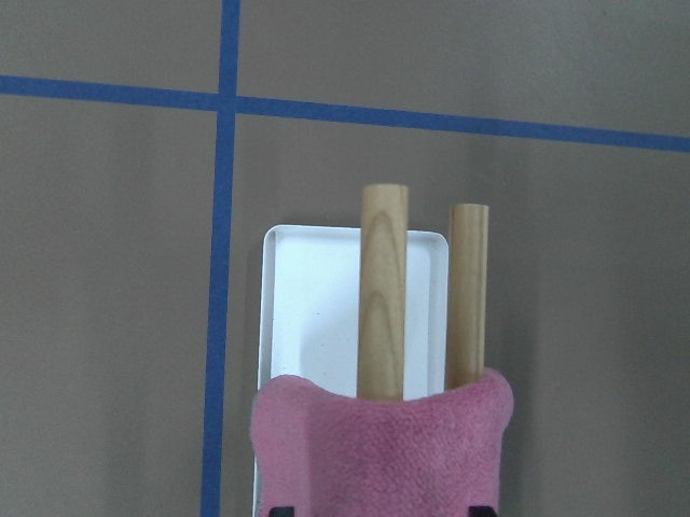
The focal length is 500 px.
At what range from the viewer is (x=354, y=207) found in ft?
0.944

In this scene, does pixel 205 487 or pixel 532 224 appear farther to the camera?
pixel 532 224

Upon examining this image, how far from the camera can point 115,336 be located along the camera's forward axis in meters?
0.263

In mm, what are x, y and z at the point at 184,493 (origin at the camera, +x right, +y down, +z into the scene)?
(-85, 123, 266)

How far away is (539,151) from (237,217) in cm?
18.7

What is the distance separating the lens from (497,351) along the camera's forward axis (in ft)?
0.981

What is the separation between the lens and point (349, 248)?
285 mm

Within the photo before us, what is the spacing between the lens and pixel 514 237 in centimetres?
30.4

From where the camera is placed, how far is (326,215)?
11.21 inches

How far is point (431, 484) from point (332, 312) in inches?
5.89

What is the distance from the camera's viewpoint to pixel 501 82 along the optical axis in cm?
30.7

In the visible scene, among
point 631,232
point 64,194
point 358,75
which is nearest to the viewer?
point 64,194

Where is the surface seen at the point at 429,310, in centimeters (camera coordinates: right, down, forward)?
(4.9, 2.9, 29.0)

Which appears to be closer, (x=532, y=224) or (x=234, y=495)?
(x=234, y=495)

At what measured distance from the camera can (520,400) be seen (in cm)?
30.1

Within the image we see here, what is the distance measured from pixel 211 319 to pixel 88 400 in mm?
74

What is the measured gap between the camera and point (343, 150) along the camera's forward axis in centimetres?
28.8

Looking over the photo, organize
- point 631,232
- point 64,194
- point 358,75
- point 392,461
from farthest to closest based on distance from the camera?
point 631,232
point 358,75
point 64,194
point 392,461

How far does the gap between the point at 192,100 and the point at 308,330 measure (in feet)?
0.464

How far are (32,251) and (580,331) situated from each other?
31.4 cm

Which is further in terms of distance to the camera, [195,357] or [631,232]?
[631,232]

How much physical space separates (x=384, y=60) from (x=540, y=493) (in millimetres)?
274

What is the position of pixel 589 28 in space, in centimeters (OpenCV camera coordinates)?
(15.5, -14.9, 31.9)
